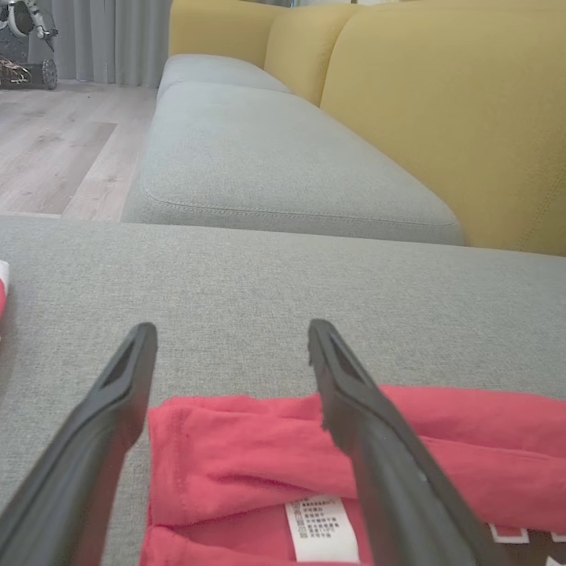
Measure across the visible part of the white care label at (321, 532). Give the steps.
Physical span: about 2.6 cm
Edges: (293, 539), (352, 525)
Span in the image = sqrt((352 - 293)^2 + (539 - 525)^2) = 61 px
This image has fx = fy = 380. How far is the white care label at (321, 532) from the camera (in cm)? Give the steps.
Depth = focal length * physical span / span in the image = 380 * 2.6 / 61 = 16.2 cm
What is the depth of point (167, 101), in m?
1.112
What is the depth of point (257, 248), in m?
0.381
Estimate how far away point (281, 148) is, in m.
0.718
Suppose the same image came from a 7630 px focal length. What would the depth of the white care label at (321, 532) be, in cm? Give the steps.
Depth = focal length * physical span / span in the image = 7630 * 2.6 / 61 = 325.2 cm
